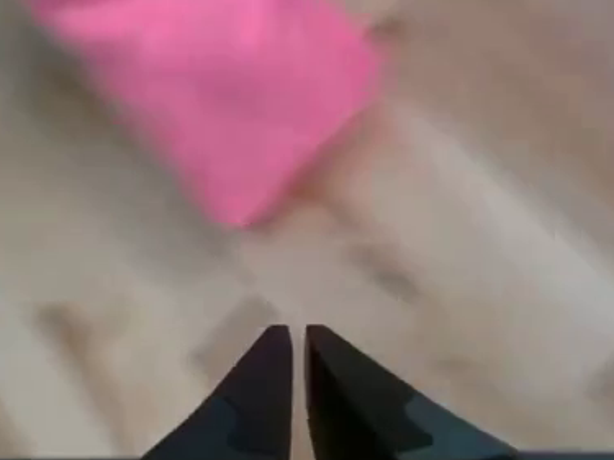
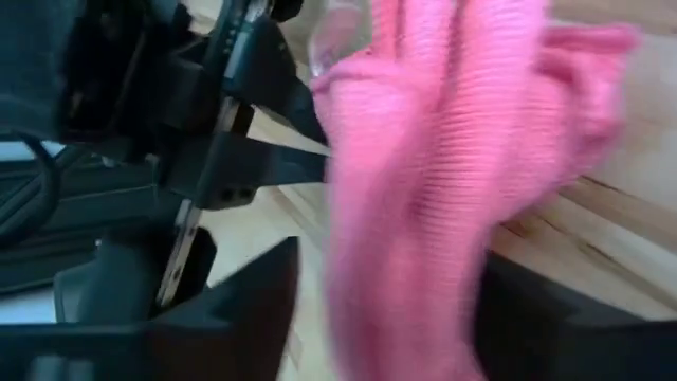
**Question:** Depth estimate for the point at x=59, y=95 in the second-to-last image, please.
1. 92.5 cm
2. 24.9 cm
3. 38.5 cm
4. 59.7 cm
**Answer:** 2.

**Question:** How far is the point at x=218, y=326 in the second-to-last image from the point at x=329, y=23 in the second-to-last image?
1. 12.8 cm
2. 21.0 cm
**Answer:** 1.

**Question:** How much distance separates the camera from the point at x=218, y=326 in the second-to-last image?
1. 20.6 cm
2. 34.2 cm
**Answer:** 1.

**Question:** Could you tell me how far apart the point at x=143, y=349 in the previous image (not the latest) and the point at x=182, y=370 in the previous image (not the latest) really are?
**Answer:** 2.0 cm

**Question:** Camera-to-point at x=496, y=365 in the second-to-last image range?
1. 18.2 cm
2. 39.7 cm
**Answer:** 1.

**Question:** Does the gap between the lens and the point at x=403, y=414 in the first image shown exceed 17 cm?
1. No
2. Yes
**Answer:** 1.

